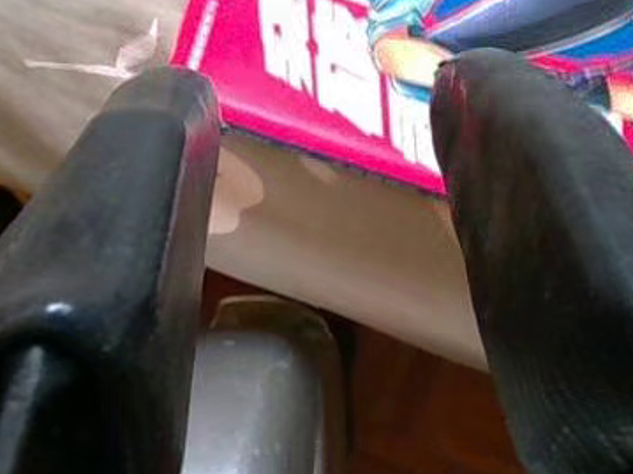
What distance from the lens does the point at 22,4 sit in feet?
0.782

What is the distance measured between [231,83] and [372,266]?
0.081m

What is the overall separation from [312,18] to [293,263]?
88 millimetres

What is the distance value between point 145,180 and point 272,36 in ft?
0.575

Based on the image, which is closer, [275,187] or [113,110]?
[113,110]

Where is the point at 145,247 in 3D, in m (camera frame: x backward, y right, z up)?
(-0.061, -0.015, -0.001)

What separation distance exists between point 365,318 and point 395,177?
0.203ft

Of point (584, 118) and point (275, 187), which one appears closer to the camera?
point (584, 118)

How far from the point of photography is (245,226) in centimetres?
25.6

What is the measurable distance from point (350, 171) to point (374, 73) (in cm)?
3.5

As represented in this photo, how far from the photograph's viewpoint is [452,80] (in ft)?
0.309

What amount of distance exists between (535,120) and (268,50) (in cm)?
17.0

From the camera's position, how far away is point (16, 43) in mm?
244

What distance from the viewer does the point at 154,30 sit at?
234mm

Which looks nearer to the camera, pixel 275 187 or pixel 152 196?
pixel 152 196

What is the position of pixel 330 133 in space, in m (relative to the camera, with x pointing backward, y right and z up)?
(-0.229, 0.004, 0.034)

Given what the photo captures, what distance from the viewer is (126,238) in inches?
2.39

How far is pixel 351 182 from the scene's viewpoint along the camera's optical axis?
0.787ft

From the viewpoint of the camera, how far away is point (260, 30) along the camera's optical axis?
0.748 feet

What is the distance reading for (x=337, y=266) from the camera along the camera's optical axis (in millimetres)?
256

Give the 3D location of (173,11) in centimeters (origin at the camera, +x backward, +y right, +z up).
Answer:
(-23.3, -4.9, 7.7)
